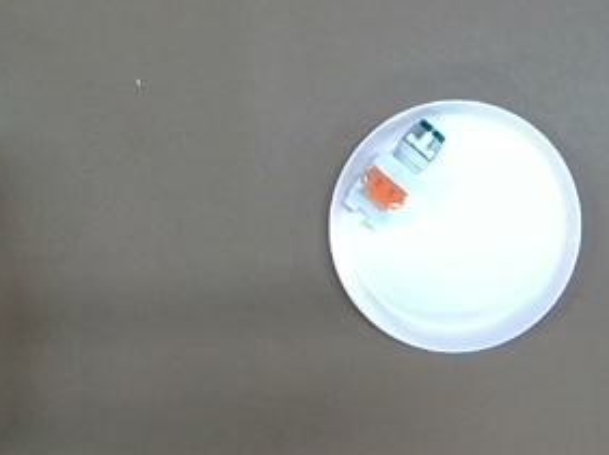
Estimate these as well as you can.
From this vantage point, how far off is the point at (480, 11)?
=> Estimated at 0.613 metres.
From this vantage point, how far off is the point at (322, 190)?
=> Estimated at 0.634 metres.
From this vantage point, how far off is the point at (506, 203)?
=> Estimated at 0.611 metres.
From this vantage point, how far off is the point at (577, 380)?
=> Estimated at 0.614 metres.
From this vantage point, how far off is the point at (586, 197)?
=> Estimated at 0.608 metres.
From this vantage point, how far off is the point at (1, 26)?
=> Estimated at 0.660 metres.
